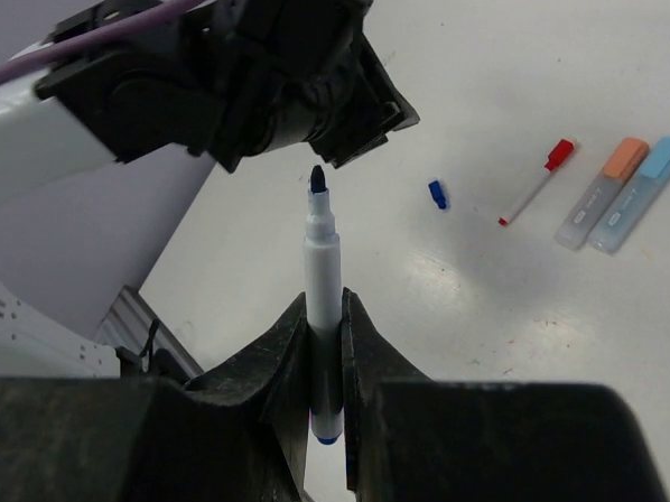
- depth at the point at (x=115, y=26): 8.5 inches
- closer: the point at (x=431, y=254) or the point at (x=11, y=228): the point at (x=431, y=254)
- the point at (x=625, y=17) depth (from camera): 18.0 inches
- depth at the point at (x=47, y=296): 29.1 inches
